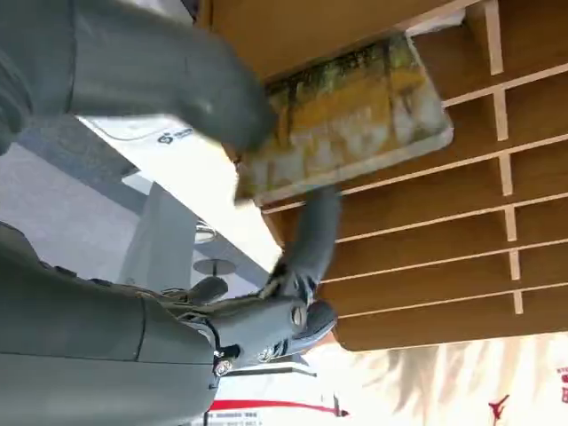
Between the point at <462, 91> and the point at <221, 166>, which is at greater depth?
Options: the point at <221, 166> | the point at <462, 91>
the point at <221, 166>
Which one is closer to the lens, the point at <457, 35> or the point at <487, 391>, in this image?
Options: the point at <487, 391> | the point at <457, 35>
the point at <457, 35>
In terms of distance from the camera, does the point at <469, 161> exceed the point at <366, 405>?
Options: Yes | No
No
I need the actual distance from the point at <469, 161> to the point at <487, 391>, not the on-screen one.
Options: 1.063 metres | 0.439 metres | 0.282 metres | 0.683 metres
0.683 metres
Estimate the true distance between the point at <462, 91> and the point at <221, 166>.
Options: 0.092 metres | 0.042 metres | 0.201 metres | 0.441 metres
0.201 metres
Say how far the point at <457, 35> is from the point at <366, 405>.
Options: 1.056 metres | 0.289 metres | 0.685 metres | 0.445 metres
0.685 metres
